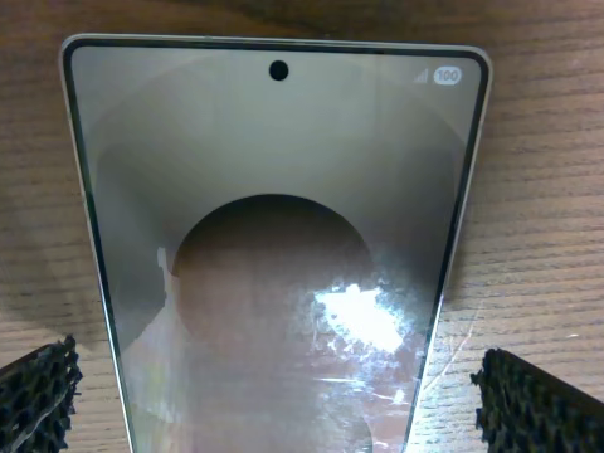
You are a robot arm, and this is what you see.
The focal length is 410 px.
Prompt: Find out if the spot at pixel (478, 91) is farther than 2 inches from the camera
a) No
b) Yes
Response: b) Yes

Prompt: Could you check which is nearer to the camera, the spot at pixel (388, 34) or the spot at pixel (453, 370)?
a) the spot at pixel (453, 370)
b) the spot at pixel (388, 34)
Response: b) the spot at pixel (388, 34)

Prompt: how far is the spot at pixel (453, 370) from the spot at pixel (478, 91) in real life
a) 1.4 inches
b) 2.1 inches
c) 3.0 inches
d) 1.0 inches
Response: c) 3.0 inches

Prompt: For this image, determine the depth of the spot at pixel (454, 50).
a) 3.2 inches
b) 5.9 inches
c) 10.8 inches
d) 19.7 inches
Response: a) 3.2 inches

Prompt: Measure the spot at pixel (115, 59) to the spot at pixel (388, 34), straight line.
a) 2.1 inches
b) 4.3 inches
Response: a) 2.1 inches

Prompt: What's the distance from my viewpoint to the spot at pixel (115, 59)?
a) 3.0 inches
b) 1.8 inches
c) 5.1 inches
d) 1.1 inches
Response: a) 3.0 inches

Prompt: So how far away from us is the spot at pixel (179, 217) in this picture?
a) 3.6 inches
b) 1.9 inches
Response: a) 3.6 inches

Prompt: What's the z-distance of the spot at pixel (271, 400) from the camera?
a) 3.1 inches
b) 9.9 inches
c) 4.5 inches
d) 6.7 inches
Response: c) 4.5 inches

